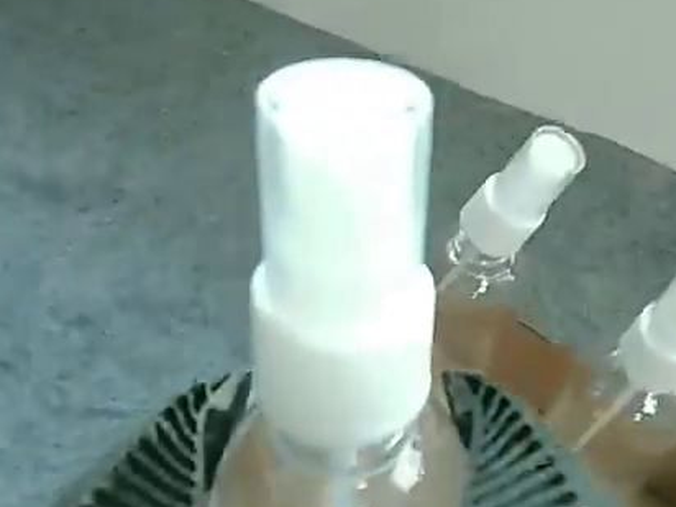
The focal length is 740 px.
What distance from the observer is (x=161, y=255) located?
0.363 m

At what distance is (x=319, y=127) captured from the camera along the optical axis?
0.260 ft

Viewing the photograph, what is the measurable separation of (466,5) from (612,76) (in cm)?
9.4

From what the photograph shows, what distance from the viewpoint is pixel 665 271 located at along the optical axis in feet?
1.234

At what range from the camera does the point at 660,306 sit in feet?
0.666

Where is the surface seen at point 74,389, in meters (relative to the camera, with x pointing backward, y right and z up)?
(-0.315, -0.109, -0.057)

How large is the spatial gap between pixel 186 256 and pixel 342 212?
29.1 cm

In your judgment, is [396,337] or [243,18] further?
[243,18]

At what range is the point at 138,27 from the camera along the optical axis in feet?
1.578

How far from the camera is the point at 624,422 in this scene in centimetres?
23.2

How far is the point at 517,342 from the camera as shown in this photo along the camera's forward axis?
30.6 cm

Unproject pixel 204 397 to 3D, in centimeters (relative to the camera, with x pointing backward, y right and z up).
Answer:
(-10.8, -1.9, -2.1)

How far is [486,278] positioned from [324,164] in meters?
0.175

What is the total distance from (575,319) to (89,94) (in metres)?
0.298

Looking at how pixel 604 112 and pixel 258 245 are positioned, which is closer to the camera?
pixel 258 245

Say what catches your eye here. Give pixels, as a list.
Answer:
- clear bottle [340,306]

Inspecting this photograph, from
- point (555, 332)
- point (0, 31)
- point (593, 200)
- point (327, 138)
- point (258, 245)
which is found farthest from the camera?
point (0, 31)

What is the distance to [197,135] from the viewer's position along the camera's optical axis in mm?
419
